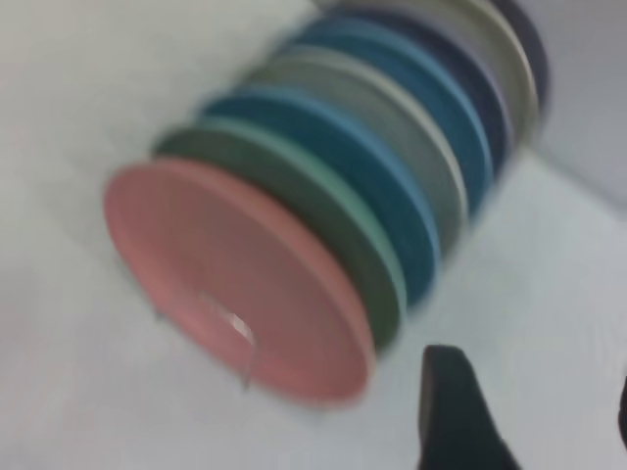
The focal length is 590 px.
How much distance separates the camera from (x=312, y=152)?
31.0 cm

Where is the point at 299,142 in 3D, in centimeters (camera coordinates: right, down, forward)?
(-0.5, -5.1, 31.2)

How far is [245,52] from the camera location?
1.862 feet

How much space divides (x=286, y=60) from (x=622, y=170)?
379mm

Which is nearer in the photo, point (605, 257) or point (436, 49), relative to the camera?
point (436, 49)

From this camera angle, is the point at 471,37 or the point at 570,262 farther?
the point at 570,262

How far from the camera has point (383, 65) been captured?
1.137 ft

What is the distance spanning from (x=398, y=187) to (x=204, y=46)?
1.082ft

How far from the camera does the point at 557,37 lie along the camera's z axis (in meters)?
0.494

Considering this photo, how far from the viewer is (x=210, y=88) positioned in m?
0.541

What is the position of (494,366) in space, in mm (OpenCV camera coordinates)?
(154, 105, 497)

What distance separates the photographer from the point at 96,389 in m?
0.417

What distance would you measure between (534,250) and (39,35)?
0.481 m

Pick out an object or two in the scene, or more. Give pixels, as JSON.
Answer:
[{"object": "pink plate", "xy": [235, 275]}, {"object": "rack wire", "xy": [242, 326]}]

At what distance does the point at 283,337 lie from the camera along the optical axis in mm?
399

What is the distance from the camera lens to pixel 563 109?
547 mm

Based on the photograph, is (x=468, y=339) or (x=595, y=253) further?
(x=595, y=253)

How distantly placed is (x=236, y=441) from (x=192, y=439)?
0.031 m
